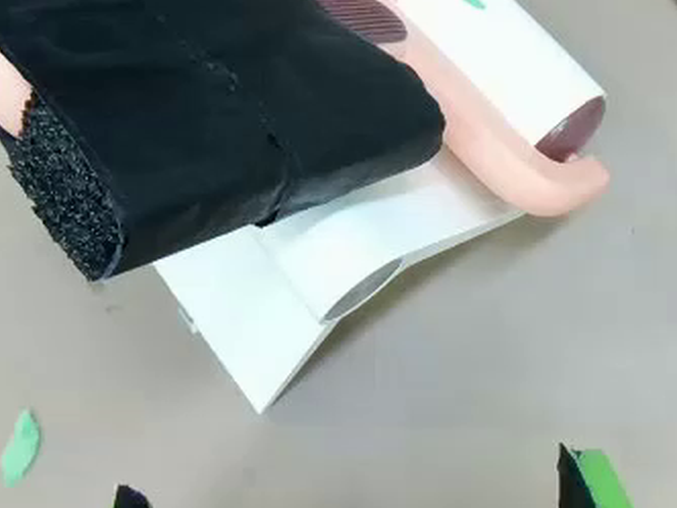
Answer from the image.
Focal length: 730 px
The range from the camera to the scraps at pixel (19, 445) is 0.258 meters.
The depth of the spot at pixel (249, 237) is 0.202 meters.
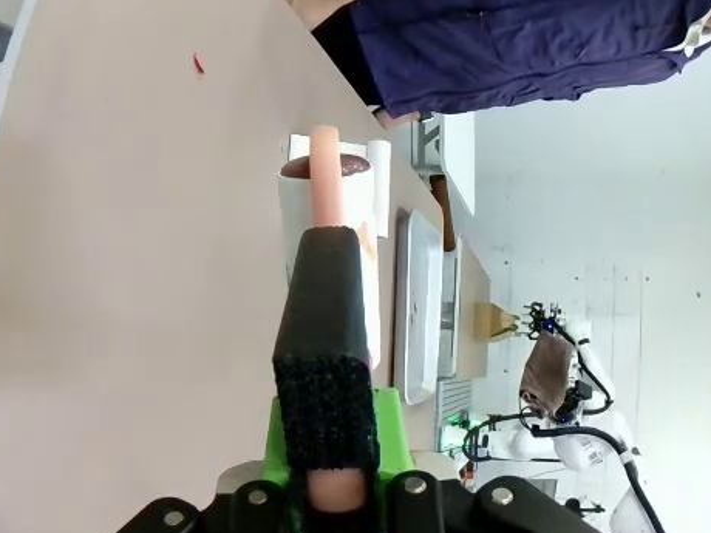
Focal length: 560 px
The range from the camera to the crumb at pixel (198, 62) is 0.425 meters.
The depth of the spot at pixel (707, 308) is 3.393 meters.
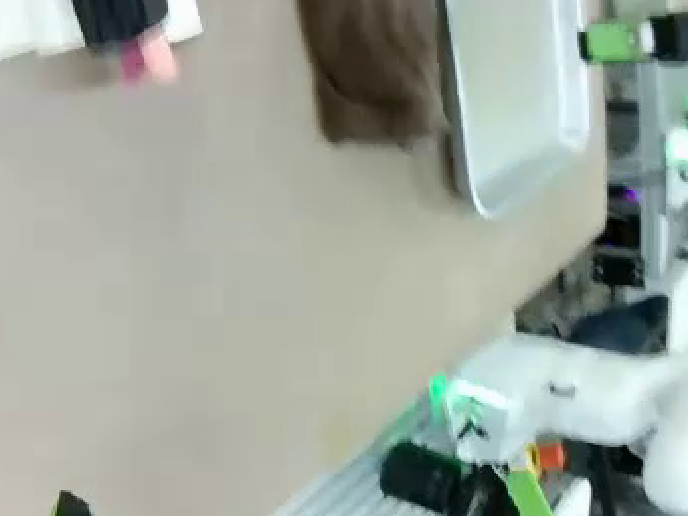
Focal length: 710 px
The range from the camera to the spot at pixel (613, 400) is 0.858 meters.
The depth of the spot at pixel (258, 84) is 0.438 meters.
